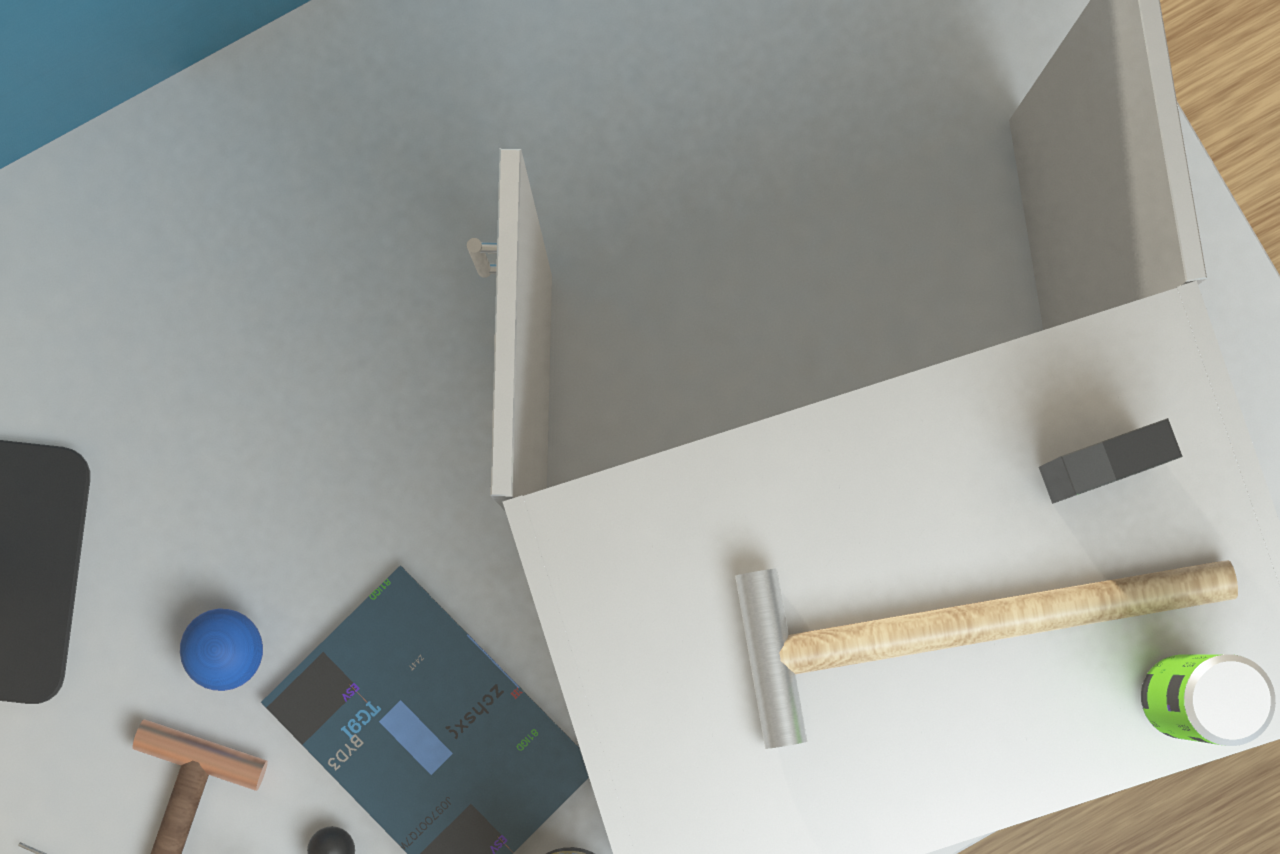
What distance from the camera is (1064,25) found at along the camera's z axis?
83.75 inches

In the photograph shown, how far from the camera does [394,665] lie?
81.19 inches

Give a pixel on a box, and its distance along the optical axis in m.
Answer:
(1110,460), 1.475 m

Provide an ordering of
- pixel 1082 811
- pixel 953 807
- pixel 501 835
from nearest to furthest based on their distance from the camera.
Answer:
pixel 953 807 < pixel 501 835 < pixel 1082 811

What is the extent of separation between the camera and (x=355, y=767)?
6.740 ft

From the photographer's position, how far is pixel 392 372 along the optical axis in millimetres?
2100

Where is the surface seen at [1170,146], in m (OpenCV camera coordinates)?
(0.343, -0.182, 1.580)

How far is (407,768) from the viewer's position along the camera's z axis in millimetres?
2054

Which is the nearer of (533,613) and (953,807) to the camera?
(953,807)

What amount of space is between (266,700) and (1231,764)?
4.647ft

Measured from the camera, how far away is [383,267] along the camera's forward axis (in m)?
2.108

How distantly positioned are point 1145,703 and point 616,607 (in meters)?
0.338

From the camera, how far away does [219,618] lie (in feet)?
6.638

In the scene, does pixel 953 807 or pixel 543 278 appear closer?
pixel 953 807

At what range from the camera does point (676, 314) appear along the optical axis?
2.104 meters

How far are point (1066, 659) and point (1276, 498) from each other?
0.611 meters

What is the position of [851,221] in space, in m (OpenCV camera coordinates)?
(0.183, -0.178, 2.111)

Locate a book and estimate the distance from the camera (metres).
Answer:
[427, 728], 2.057 metres

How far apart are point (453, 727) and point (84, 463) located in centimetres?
38.8
